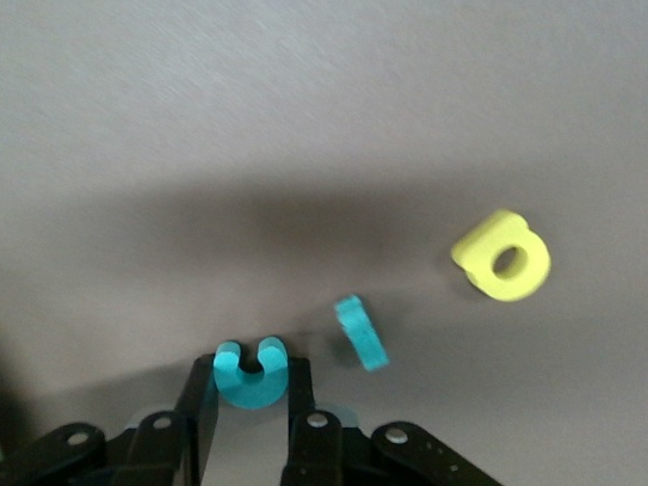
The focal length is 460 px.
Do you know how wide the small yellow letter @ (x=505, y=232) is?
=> 2.5 centimeters
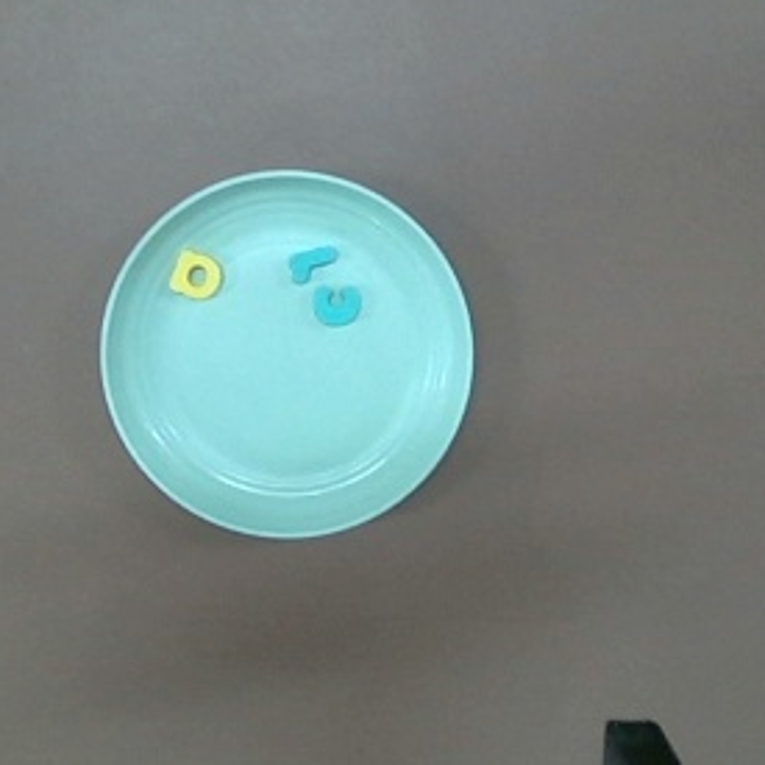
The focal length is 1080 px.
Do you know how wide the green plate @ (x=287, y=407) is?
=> 19.7 centimeters
